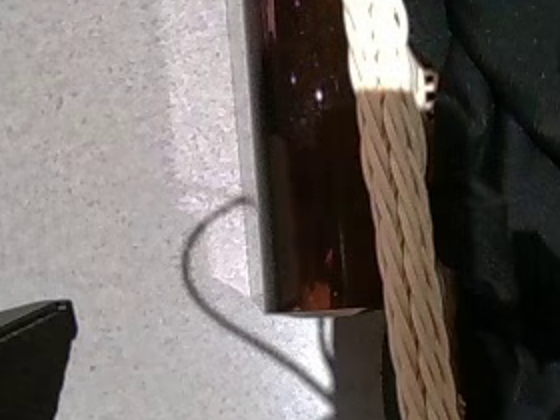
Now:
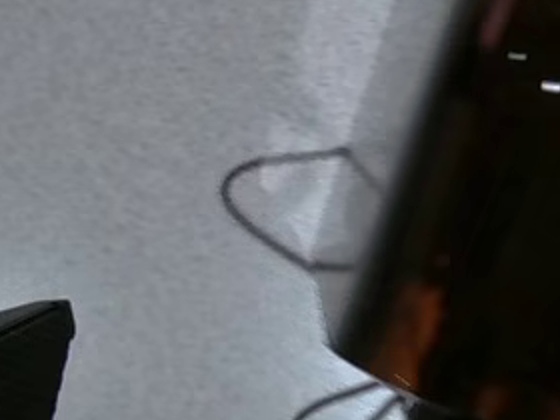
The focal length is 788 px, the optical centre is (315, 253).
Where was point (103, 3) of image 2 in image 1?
[9, 177]
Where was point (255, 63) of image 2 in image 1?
[146, 173]
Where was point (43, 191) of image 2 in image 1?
hidden
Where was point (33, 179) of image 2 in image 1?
hidden
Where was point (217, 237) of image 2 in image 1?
[174, 318]
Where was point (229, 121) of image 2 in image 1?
[145, 225]
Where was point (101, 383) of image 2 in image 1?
out of view
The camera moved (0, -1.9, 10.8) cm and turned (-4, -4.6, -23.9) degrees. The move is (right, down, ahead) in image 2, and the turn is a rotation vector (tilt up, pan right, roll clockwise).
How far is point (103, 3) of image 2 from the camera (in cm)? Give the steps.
In image 1: (9, 177)
Lens distortion: small
With the camera's turn undone = (9, 177) rotated by (4, 4.6, 23.9) degrees = (141, 21)
Disparity in x = 141 - 103 = 38 px
Pixels from centre = 141 - 315 = -174 px
Depth = (focal length × move right - pixels from centre × move ahead) / disparity = (788 × 0 - (-174) × 10.8) / 38 = (0 - (-1879.2)) / 38 = 1879.2 / 38 = 49.5 cm
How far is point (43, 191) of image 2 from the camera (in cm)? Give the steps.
In image 1: hidden, so can't triangulate
Estimated depth ≈ 50.9 cm
